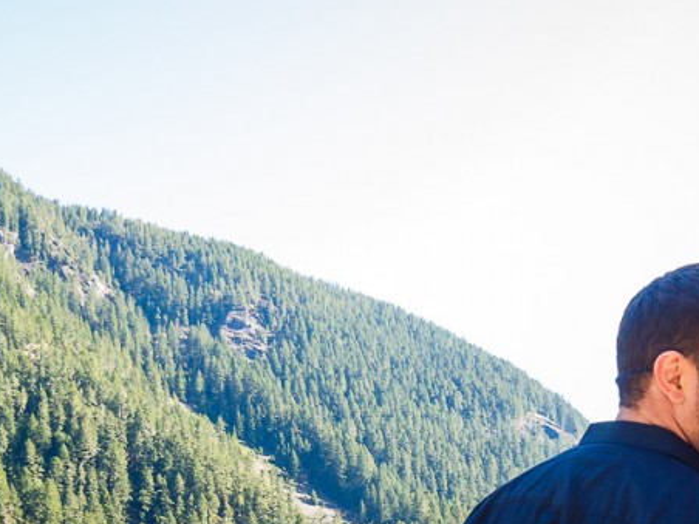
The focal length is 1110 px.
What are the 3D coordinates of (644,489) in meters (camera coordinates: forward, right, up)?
(2.67, 0.71, -0.55)

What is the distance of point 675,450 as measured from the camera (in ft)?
9.34

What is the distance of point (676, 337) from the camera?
2973mm

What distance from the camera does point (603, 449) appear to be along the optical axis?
2895mm

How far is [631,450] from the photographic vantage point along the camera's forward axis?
9.35ft

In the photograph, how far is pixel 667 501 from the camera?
260 cm

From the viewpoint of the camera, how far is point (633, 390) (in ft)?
9.90

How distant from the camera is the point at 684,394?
116 inches

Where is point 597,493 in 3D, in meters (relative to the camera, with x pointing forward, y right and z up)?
(2.74, 0.62, -0.58)

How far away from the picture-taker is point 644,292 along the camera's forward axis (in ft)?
10.1

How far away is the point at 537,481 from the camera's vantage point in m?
2.90

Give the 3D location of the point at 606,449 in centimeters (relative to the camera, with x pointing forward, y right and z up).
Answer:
(289, 67, -49)
